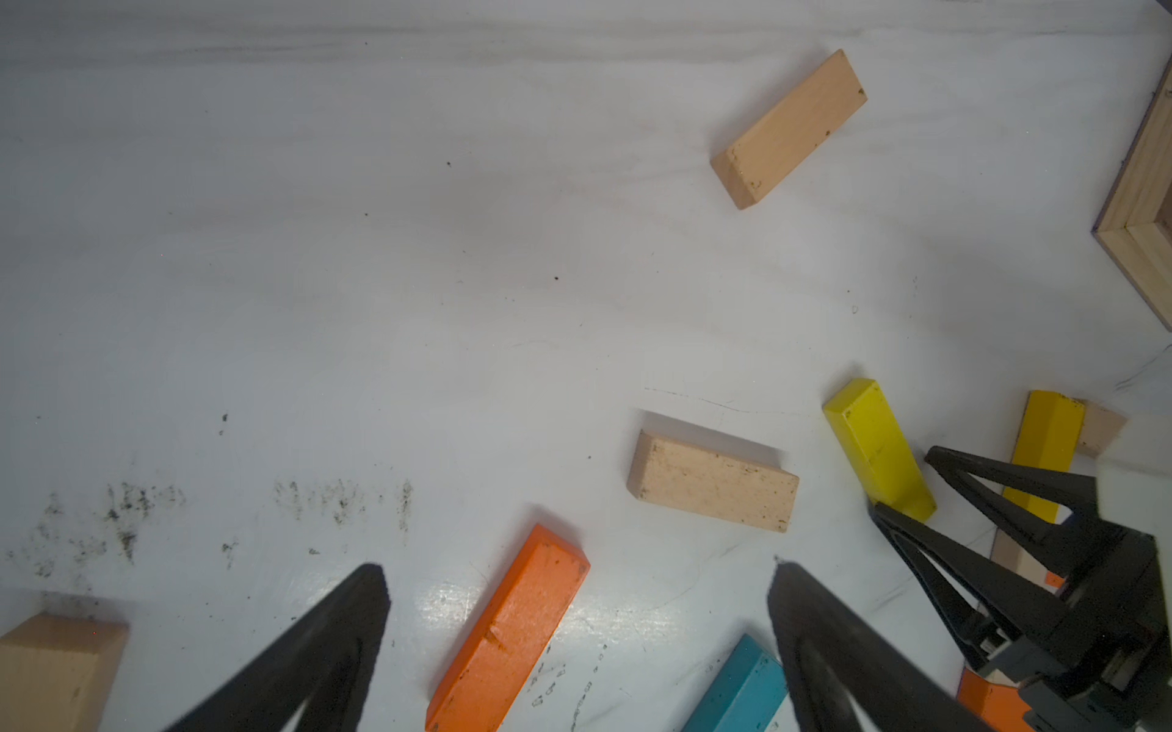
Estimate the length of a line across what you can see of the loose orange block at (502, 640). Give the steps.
Physical size ≈ 3.2 cm
Opposite edges: (475, 624), (537, 660)
Size in pixels = √((537 - 475)² + (660 - 624)²) = 72 px
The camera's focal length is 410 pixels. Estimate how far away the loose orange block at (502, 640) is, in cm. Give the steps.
Depth = focal length × physical size / size in pixels = 410 × 3.2 / 72 = 18.2 cm
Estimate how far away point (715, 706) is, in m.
0.21
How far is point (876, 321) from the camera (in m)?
0.24
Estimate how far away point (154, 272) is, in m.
0.15
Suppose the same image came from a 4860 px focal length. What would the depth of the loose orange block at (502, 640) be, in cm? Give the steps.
Depth = focal length × physical size / size in pixels = 4860 × 3.2 / 72 = 216.0 cm
